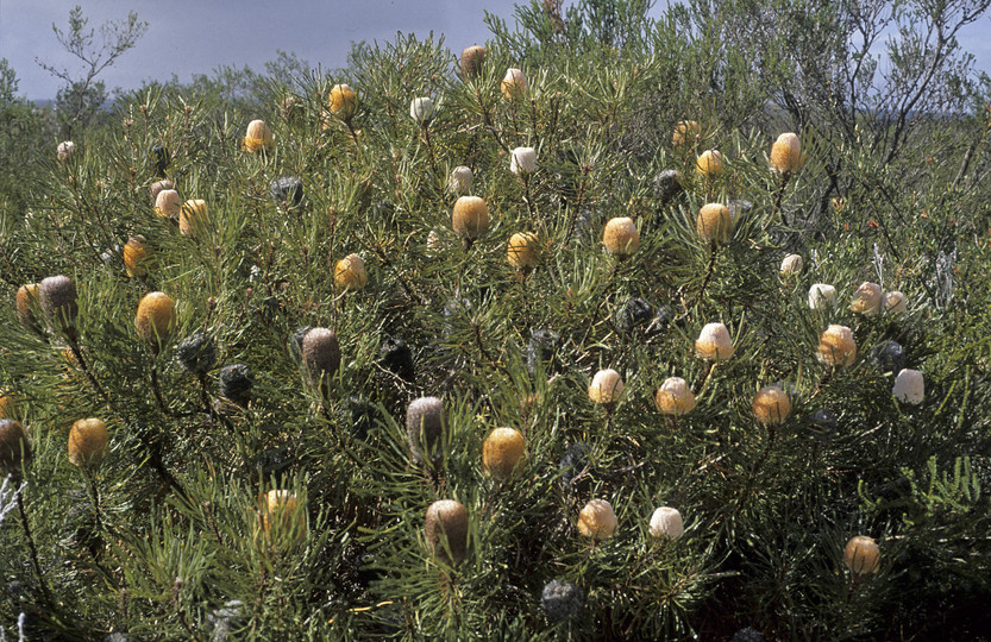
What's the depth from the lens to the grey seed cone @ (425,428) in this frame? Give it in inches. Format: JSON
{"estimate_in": 57.8}

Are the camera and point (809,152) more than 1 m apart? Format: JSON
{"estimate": true}

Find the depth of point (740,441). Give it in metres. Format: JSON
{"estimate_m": 1.730}

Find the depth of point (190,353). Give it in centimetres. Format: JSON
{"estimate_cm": 167.2}

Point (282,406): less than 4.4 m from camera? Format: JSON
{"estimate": true}

